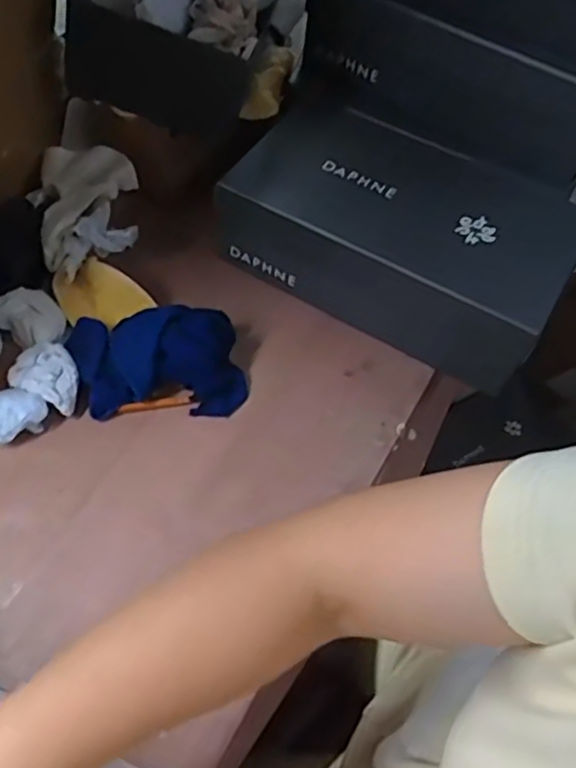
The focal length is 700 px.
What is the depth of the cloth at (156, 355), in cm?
59.6
